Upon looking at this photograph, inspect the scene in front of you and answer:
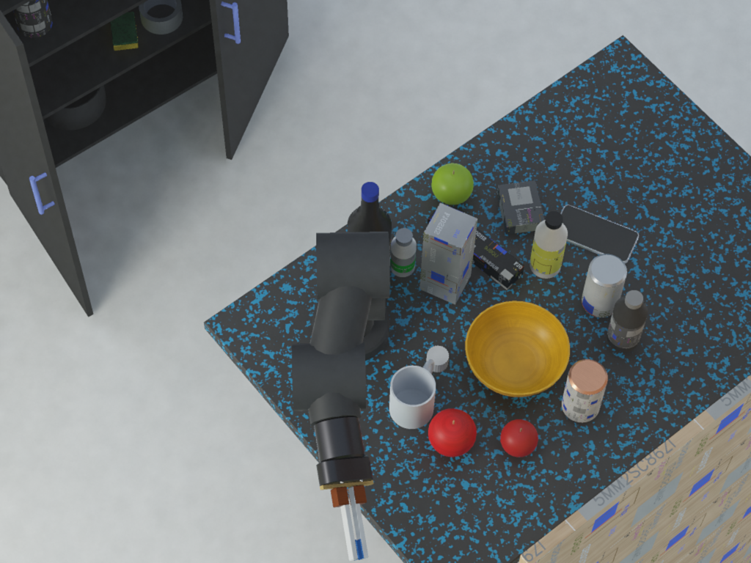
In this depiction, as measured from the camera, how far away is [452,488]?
3155mm

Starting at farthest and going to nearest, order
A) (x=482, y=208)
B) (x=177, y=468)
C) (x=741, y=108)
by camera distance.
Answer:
1. (x=741, y=108)
2. (x=177, y=468)
3. (x=482, y=208)

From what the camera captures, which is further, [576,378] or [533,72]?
[533,72]

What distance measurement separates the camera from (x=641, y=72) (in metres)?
3.567

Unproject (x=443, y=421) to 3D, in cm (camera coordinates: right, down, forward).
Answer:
(11.4, 23.6, 313.3)

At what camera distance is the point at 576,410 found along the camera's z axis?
3.173 metres

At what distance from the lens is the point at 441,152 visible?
14.697 ft

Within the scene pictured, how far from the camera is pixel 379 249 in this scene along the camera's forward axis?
286.0 centimetres

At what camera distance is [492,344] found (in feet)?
10.756

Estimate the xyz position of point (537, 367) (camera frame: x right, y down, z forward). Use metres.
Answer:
(0.283, 0.151, 3.260)

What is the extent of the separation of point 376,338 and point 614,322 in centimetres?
41.3

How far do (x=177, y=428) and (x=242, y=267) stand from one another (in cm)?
42.9

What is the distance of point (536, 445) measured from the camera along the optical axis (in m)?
3.159

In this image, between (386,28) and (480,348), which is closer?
(480,348)

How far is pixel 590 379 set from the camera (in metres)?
3.121

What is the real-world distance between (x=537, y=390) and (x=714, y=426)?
0.562 metres

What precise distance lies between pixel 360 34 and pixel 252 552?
1.379 m
